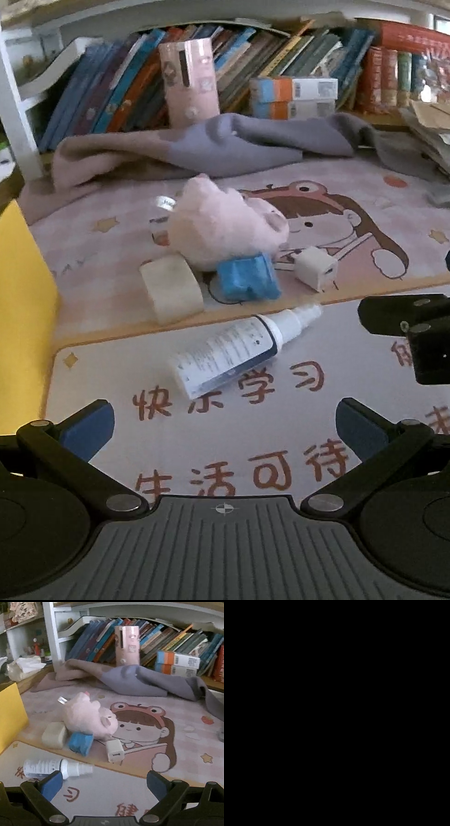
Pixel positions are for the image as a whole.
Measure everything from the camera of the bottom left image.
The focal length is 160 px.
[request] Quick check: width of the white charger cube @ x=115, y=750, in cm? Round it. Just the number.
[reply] 3
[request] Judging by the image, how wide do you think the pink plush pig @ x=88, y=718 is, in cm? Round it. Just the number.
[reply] 7
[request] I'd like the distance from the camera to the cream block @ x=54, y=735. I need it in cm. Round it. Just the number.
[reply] 30
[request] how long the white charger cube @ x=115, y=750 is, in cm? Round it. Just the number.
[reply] 4
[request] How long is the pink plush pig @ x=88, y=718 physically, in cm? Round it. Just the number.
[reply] 11
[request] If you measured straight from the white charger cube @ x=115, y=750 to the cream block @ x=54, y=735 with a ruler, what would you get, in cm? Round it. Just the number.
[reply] 12
